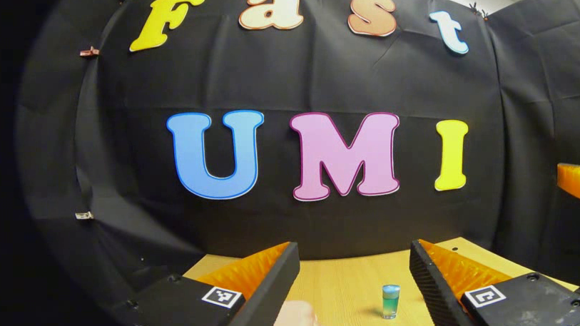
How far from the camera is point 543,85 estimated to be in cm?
33.9

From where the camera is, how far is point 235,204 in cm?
58.5

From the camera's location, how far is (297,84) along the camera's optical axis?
539 millimetres

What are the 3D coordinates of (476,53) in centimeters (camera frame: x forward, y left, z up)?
(47.8, -59.1, 41.2)

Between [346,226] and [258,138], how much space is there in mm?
338

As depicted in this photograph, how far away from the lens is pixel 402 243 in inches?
21.60

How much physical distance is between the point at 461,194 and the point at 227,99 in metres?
0.721

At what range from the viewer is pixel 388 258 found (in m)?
0.510

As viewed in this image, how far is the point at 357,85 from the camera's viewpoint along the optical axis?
20.98 inches

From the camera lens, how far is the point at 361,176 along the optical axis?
55.0 cm

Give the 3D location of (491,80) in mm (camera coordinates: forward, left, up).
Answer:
(478, -639, 301)

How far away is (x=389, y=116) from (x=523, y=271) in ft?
1.842

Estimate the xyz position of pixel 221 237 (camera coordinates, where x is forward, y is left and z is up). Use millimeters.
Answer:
(602, 206, -239)

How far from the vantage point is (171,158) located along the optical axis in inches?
23.10

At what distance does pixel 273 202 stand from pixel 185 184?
9.83 inches

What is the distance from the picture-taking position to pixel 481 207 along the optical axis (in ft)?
1.679

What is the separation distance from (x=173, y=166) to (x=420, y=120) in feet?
2.308

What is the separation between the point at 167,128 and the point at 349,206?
550 mm
